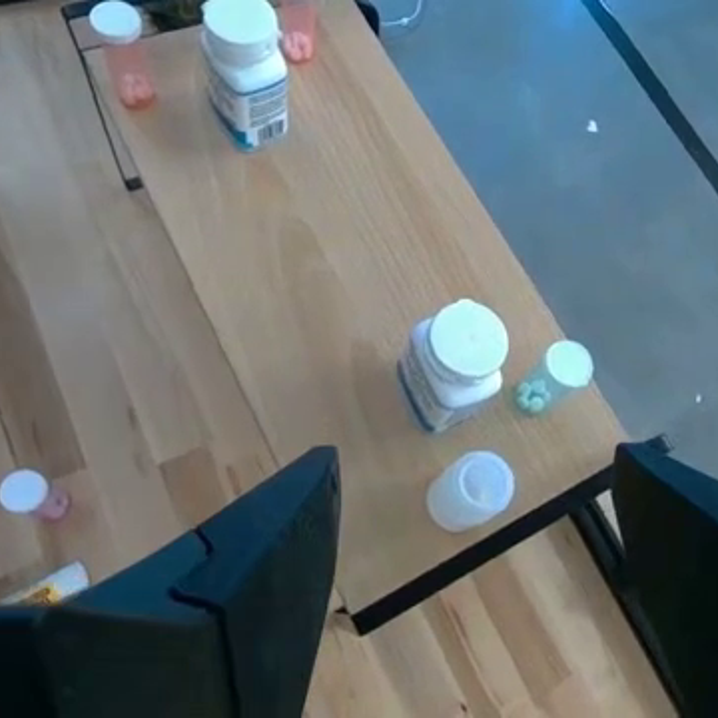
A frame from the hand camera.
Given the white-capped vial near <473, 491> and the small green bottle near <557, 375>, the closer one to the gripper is the white-capped vial.
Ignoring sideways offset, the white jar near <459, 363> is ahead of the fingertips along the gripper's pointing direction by 18.9 centimetres.
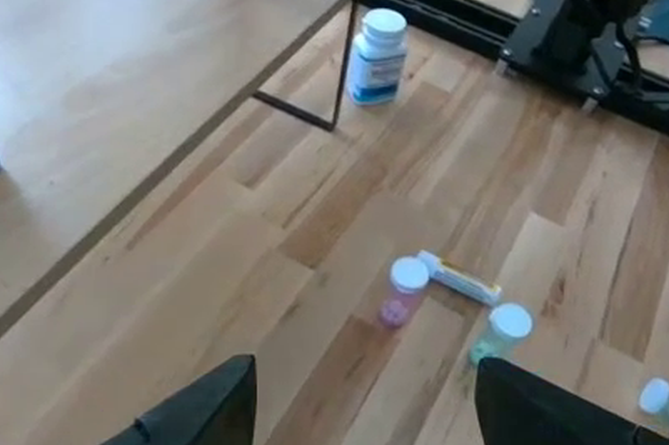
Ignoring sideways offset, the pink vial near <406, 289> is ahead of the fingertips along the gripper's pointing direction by 25.7 centimetres.
